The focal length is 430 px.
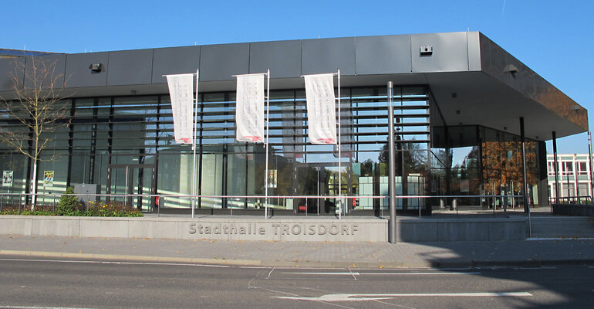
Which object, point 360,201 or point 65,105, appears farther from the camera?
point 65,105

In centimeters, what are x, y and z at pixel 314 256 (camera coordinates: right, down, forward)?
(52, 303, 1284)

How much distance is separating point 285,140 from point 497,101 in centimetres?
1209

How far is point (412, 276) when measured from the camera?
10.1 meters

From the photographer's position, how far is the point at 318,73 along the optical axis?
64.2ft

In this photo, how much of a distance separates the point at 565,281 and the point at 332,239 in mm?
7869

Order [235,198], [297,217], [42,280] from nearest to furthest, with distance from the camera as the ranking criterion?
[42,280] → [297,217] → [235,198]

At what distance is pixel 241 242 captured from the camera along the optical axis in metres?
15.6

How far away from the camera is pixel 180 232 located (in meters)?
16.5

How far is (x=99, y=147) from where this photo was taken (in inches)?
919

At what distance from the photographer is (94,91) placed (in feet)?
74.6

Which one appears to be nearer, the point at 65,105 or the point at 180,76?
the point at 180,76

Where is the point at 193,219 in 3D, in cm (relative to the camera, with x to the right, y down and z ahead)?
(-399, 248, 1656)

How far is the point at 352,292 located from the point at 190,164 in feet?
51.8

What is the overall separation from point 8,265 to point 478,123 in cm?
2983

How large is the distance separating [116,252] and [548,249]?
1378 centimetres

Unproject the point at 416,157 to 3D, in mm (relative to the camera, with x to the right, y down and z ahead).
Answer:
(5506, 160, 19891)

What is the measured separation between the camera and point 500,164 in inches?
1335

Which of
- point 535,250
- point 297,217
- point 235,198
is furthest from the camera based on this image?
point 235,198

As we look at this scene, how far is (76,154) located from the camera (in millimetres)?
23562

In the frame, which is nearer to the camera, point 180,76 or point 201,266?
point 201,266

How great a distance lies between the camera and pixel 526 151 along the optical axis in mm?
37406

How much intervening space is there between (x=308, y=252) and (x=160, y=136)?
12.5 m
